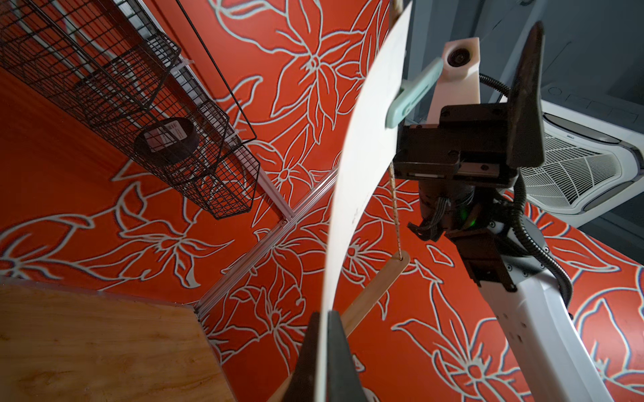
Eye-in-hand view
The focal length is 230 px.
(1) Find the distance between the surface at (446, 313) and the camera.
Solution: 24.0 inches.
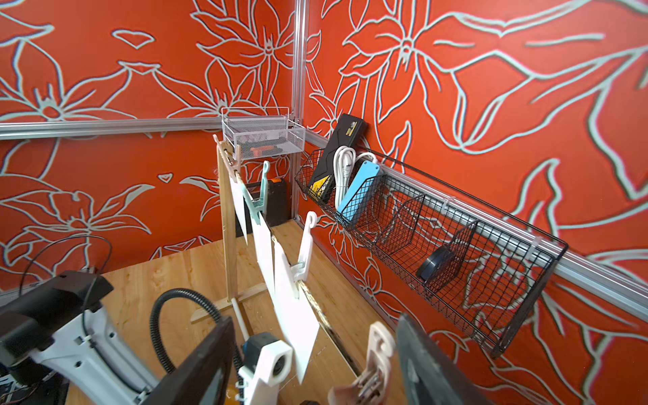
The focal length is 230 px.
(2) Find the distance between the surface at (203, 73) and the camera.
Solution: 27.5 inches.
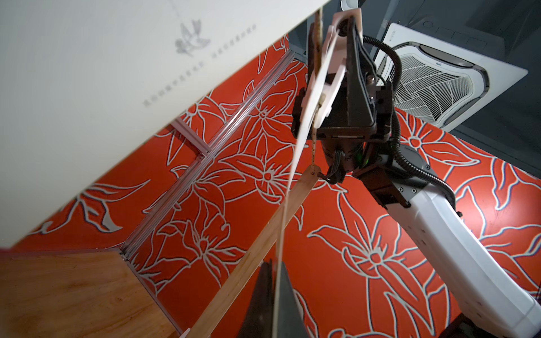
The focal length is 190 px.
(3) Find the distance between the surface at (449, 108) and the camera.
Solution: 66.4 inches.
